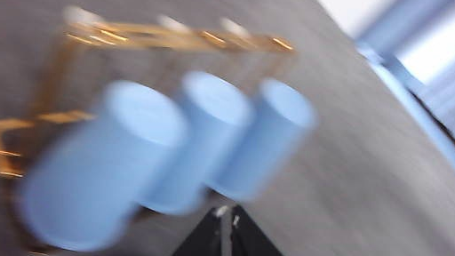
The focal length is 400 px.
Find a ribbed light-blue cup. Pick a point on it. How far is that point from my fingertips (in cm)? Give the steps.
Where the fingertips would meet: at (229, 220), depth ≈ 12.3 cm
Ribbed light-blue cup: at (80, 193), depth ≈ 27.2 cm
Forward = object depth - fingertip depth = 27.2 - 12.3 = 14.9 cm
Right of the fingertips ≈ -9.9 cm
Down from the fingertips ≈ 1.7 cm
Total distance = √(forward² + right² + down²) = √(14.9² + (-9.9)² + 1.7²) = 18.0 cm
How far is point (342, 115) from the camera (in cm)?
76.3
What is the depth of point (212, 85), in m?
0.33
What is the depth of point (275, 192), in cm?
52.4
